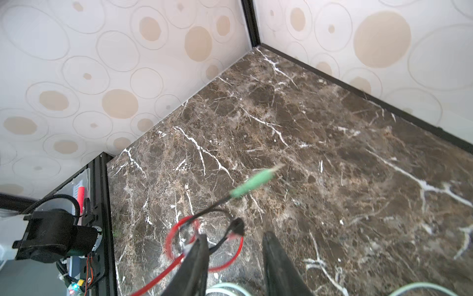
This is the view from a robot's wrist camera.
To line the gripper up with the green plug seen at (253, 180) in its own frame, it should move 4.4 centimetres right and 15.4 centimetres down.
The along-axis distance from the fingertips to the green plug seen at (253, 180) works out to 24.9 centimetres.
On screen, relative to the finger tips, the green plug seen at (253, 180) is higher.
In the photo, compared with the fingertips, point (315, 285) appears lower.
